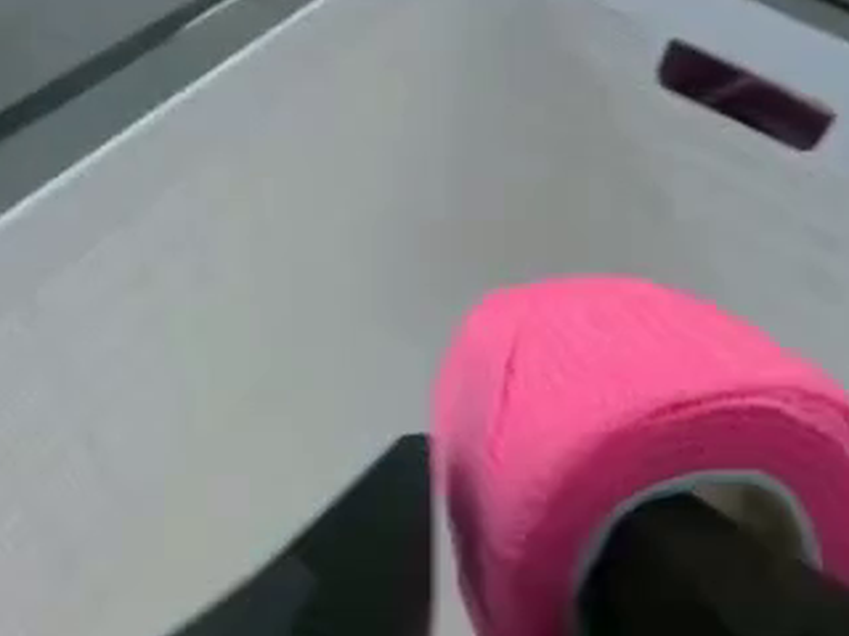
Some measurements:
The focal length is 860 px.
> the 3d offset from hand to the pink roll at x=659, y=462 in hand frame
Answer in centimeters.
Right by 1.2 cm, up by 1.4 cm, back by 2.3 cm.
